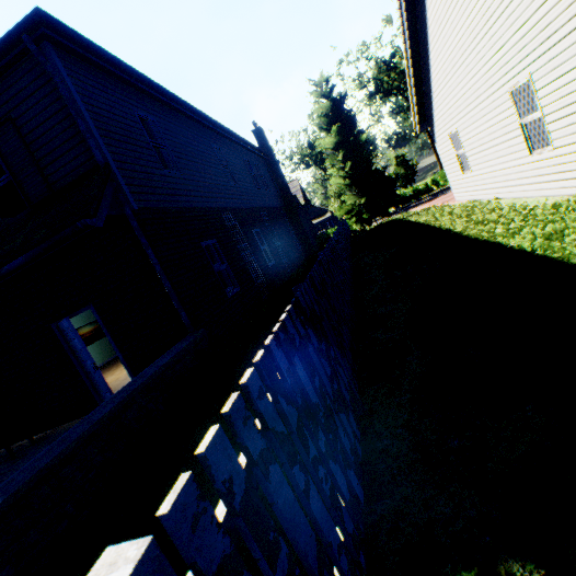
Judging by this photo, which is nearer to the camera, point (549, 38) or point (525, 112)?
point (549, 38)

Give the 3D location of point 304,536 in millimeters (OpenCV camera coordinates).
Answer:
(62, 929, 1274)

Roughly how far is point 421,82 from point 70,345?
14.3m

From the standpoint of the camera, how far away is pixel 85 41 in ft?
22.7

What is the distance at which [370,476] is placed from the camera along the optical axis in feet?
8.22

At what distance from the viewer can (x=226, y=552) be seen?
864 millimetres

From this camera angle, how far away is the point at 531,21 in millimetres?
6455

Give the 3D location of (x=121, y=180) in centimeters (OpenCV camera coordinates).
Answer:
(-323, -207, 680)

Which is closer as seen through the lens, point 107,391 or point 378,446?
point 378,446

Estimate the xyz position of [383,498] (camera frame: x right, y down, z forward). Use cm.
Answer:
(63, 140, 227)

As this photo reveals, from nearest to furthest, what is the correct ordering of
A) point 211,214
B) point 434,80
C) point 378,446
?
point 378,446
point 211,214
point 434,80

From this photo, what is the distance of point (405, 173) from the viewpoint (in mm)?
45649

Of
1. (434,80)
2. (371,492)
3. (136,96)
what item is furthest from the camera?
(434,80)

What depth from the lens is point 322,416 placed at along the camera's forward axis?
81.1 inches

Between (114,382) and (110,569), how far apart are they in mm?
11557

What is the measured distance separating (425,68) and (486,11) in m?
5.10

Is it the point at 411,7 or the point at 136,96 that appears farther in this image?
the point at 411,7

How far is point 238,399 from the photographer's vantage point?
4.05ft

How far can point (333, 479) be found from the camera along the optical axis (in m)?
1.85

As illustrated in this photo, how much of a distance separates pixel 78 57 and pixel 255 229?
797cm

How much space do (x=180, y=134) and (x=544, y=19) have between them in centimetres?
890

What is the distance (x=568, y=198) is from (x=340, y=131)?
2733 centimetres

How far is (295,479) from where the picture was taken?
1.40 meters
